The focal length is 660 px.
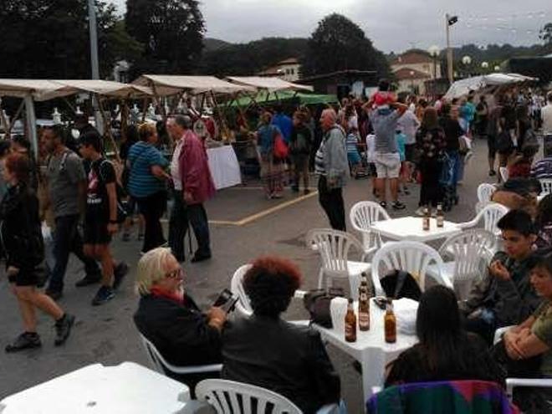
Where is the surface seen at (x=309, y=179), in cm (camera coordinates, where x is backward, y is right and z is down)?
(-1477, 75, -62)

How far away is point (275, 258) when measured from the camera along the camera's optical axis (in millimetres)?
3335

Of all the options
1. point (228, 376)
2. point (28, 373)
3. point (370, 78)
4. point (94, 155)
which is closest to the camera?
point (228, 376)

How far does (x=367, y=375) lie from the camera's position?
3620 mm

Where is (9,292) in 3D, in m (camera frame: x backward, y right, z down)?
(-7.48, -2.98, 0.96)

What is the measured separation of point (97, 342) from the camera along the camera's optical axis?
5763 mm

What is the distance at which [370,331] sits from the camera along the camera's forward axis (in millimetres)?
3884

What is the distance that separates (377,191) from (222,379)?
8336mm

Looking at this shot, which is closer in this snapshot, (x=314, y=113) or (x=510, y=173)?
(x=510, y=173)

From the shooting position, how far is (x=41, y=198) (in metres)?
7.46

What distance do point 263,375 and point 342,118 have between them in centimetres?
1355

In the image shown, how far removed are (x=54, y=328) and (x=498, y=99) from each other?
13.2 m

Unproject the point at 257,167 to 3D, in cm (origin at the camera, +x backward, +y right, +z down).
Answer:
(-1585, -45, -95)

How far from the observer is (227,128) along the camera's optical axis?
17014mm

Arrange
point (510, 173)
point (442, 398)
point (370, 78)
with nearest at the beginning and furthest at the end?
1. point (442, 398)
2. point (510, 173)
3. point (370, 78)

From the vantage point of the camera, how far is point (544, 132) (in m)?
13.1

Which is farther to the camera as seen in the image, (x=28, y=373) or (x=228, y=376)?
(x=28, y=373)

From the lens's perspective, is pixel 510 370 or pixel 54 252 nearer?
pixel 510 370

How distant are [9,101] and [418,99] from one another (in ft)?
63.1

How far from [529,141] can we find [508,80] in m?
8.68

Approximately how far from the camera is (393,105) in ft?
33.4

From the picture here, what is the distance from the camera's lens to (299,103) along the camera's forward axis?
2247 cm

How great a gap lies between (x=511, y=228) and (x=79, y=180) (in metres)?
4.19
